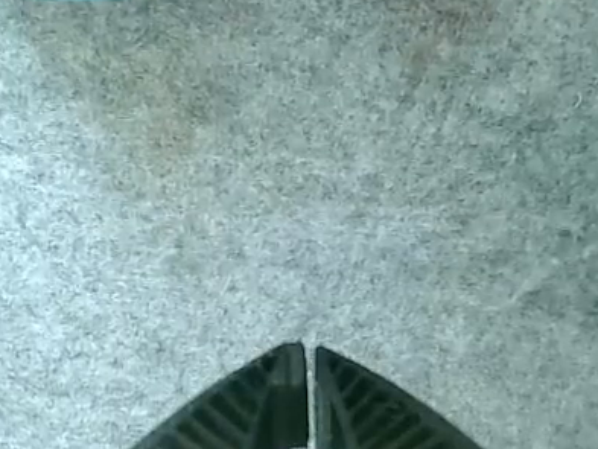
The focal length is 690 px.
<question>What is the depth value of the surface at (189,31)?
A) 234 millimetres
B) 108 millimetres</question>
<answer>A)</answer>
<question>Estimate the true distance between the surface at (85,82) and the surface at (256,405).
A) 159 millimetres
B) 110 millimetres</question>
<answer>A)</answer>
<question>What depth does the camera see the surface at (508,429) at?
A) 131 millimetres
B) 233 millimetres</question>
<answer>B)</answer>
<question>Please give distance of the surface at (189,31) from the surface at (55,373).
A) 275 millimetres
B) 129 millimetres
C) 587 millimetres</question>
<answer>B)</answer>
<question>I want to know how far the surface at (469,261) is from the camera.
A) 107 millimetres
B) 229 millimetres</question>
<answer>B)</answer>
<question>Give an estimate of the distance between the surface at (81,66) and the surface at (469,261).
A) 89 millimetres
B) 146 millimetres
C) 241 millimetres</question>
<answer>B)</answer>
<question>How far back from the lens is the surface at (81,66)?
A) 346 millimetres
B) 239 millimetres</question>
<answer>B)</answer>
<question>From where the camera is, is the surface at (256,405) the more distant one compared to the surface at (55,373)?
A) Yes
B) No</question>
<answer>B)</answer>
